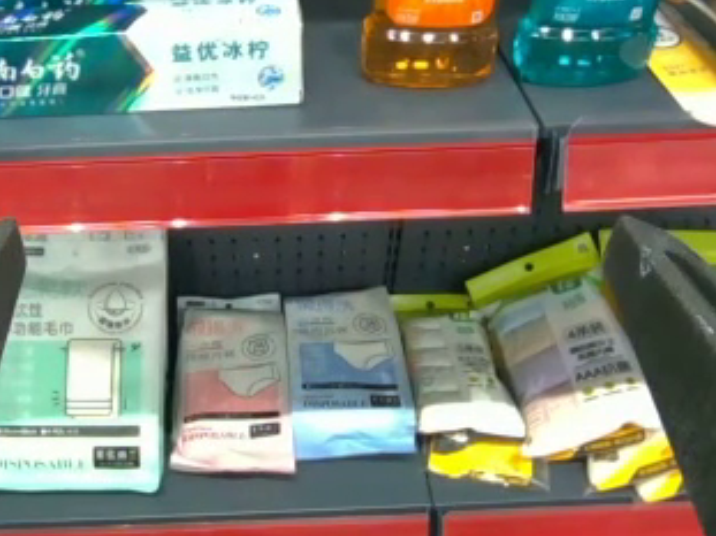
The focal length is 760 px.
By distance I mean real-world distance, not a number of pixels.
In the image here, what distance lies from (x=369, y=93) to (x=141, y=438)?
0.42 m

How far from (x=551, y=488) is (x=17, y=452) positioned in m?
0.50

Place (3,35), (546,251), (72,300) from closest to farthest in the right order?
1. (3,35)
2. (72,300)
3. (546,251)

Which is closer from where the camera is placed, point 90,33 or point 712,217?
point 90,33

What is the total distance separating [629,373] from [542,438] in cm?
9.9

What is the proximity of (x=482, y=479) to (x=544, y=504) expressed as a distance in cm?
5.8

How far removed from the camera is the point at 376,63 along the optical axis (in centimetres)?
42.9

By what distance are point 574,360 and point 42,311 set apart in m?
0.52

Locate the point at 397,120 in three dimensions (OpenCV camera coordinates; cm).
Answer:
(1.8, -7.7, 40.6)

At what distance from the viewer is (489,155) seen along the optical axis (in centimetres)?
40.2

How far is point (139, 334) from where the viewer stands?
70.2 centimetres

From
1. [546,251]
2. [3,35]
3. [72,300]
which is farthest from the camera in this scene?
[546,251]

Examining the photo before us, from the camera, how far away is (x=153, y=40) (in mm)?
379

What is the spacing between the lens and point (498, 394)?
776 millimetres

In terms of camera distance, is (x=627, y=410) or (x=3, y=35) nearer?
(x=3, y=35)

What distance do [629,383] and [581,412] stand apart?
5.1 centimetres

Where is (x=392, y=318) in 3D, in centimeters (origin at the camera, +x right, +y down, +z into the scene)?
(3.2, 5.3, 81.3)

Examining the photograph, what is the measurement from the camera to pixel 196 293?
0.83 m

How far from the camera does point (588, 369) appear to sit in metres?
0.76

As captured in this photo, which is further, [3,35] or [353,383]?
[353,383]

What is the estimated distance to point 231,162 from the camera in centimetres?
38.1

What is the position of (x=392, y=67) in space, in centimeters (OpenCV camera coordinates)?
(1.7, -11.0, 42.6)

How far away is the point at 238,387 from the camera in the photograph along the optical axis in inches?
29.31
